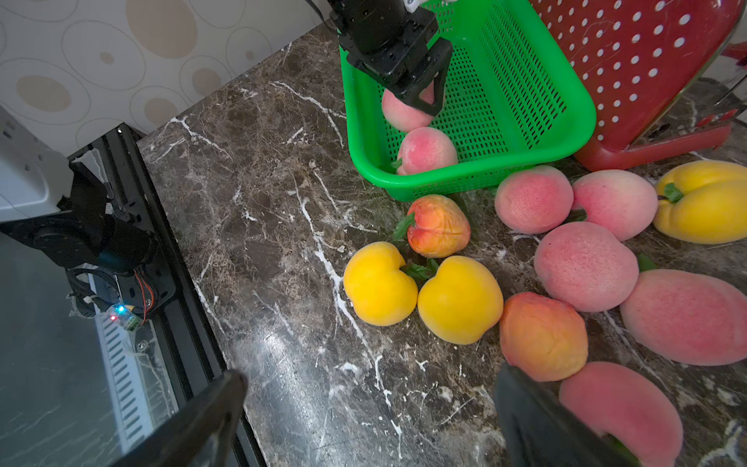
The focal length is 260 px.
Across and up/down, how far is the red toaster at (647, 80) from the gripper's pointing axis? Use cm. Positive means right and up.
26, 10

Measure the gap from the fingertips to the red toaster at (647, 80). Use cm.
36

